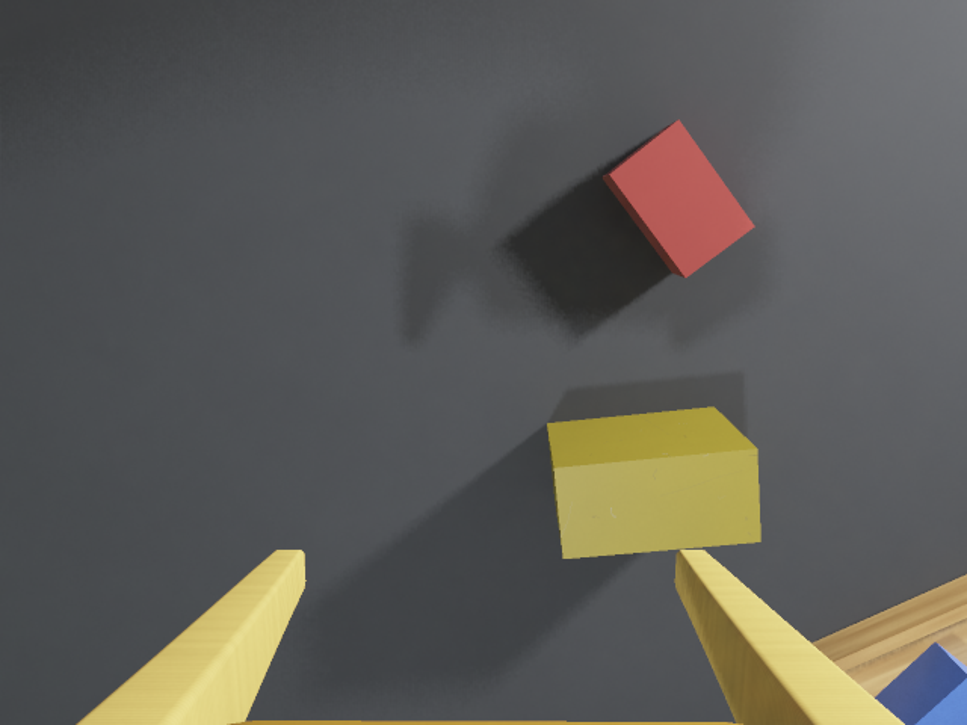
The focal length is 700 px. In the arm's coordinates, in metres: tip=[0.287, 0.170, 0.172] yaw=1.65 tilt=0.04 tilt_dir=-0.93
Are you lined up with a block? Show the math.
Block: at (653, 484)
Going straight down, the gripper lands at: (499, 421)
Gap right in the picture ≈ 0.052 m
Gap up in the picture ≈ -0.006 m
Picture right, in the arm's axes = (cos(yaw), sin(yaw)) = (cos(1.65), sin(1.65)) = (-0.079, 0.997)
Picture up, in the arm's axes = (-sin(yaw), cos(yaw)) = (-0.997, -0.079)
Move = gap right × picture right + gap up × picture up = 0.052 × (-0.079, 0.997) + (-0.006) × (-0.997, -0.079) = (0.002, 0.052) m
Goal = tip + move = (0.287, 0.170) + (0.002, 0.052) = (0.289, 0.222) m
Length of the move = √(0.002² + 0.052²) = 0.052 m
Lined up (within 0.02 m)? 0.052 ≥ 0.02, so no
